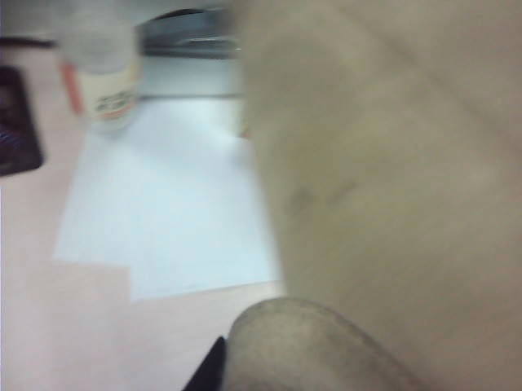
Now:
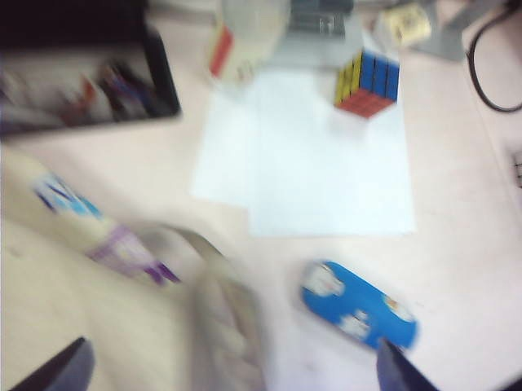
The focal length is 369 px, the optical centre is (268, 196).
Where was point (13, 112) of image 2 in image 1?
out of view
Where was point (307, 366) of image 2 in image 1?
out of view
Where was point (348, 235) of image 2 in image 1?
[263, 281]
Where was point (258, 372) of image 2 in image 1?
out of view
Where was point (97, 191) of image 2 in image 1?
out of view
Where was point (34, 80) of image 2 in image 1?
out of view
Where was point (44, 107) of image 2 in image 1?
out of view
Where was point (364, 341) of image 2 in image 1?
out of view
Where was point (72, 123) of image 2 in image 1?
out of view
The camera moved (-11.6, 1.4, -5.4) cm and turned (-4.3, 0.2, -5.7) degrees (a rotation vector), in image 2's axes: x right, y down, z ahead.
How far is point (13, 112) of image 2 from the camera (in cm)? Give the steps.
Same point in image 1: out of view, so can't triangulate
Estimated depth ~ 36.1 cm
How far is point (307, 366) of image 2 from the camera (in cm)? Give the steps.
Same point in image 1: out of view, so can't triangulate
Estimated depth ~ 41.5 cm
